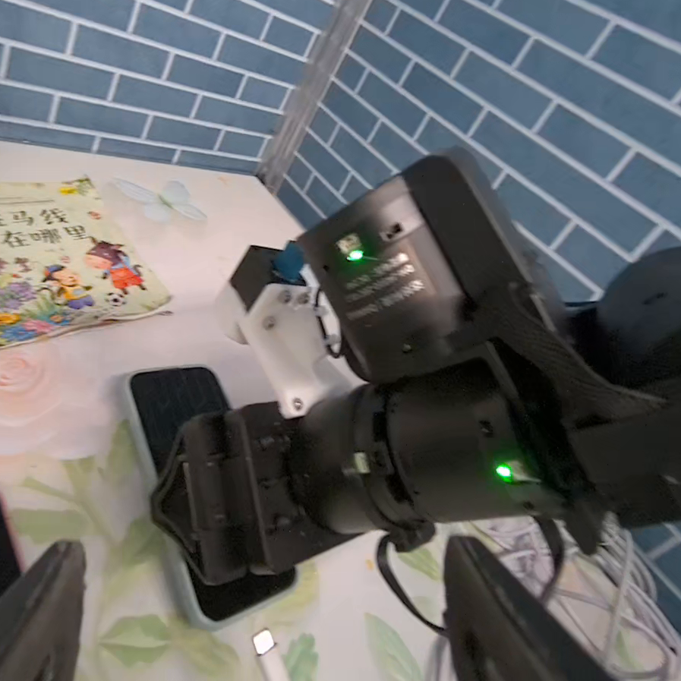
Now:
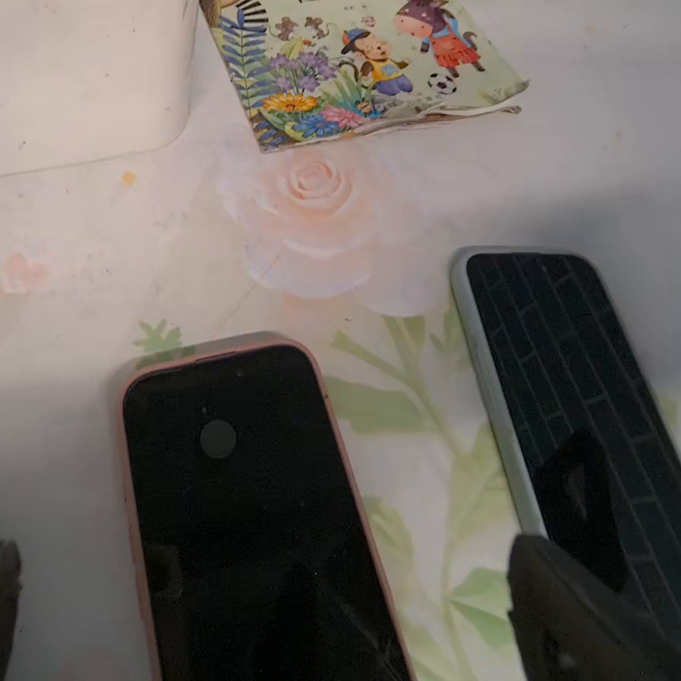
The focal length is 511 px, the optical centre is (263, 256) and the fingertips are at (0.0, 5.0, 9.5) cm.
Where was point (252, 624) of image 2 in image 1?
out of view
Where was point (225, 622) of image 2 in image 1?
out of view
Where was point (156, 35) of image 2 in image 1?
out of view
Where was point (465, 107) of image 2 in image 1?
[131, 314]
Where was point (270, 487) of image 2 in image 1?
out of view
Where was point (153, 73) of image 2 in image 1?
out of view
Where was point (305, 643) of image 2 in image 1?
out of view
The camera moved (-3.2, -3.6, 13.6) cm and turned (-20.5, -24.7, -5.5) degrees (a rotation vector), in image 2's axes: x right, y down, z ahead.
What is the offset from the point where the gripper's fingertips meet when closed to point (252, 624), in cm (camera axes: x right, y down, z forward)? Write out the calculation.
Same point in image 1: out of view, so can't triangulate
Depth ≈ 15.0 cm
Right of the camera ≈ -0.3 cm
Down from the camera ≈ 10.1 cm
Offset = (right, down, depth) - fingertips = (-0.3, 10.1, 15.0) - (0.0, 5.0, 9.5) = (-0.3, 5.1, 5.5) cm
Is that point where the fingertips would close? no
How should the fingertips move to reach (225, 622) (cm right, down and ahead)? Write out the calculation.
Same point in image 1: out of view, so can't triangulate
Depth ≈ 14.8 cm
Right of the camera ≈ -1.1 cm
Down from the camera ≈ 9.9 cm
Offset = (right, down, depth) - fingertips = (-1.1, 9.9, 14.8) - (0.0, 5.0, 9.5) = (-1.1, 4.9, 5.3) cm
Is that point where the fingertips would close? no
